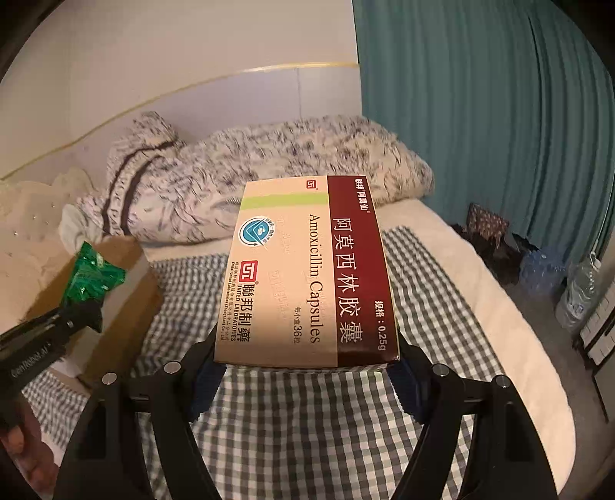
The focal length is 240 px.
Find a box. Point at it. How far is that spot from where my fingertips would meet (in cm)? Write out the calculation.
Where the fingertips would meet: at (309, 323), depth ≈ 12.9 cm
Box: at (306, 292), depth ≈ 9.5 cm
Ahead = object depth - fingertip depth = 9.5 - 12.9 = -3.4 cm
Right of the fingertips ≈ -0.1 cm
Down from the fingertips ≈ -2.3 cm
Straight-line distance = √(ahead² + right² + down²) = √((-3.4)² + (-0.1)² + (-2.3)²) = 4.1 cm
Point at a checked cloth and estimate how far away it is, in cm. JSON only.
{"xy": [276, 434], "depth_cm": 22.1}
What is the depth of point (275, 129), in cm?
77.0
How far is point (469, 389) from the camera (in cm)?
6.0
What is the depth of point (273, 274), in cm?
10.0
